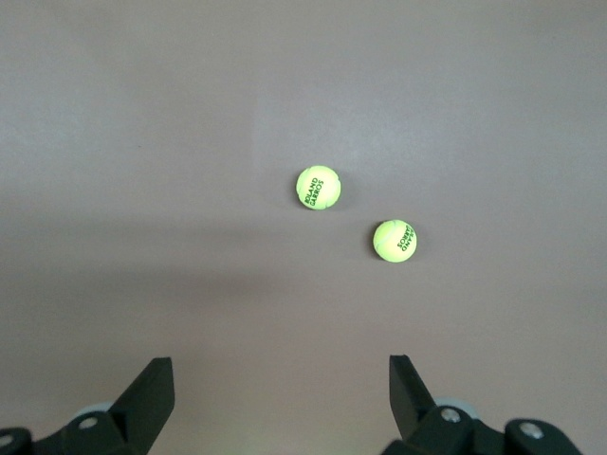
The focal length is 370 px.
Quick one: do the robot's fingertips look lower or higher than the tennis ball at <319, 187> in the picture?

Lower.

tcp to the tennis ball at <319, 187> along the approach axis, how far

15.5in.

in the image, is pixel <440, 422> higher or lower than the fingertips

Lower.

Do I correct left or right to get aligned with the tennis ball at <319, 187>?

Right.

